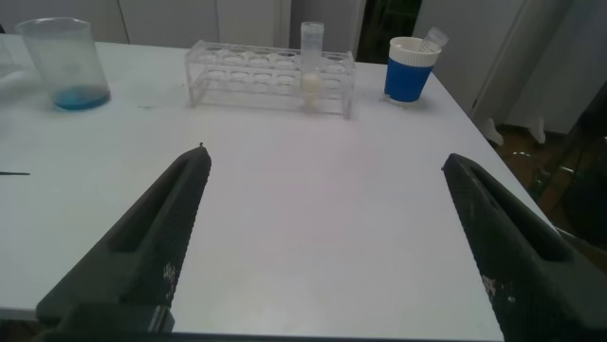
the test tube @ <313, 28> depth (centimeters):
40.4
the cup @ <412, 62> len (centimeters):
10.1
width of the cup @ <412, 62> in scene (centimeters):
6.3
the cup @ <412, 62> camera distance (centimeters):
45.4
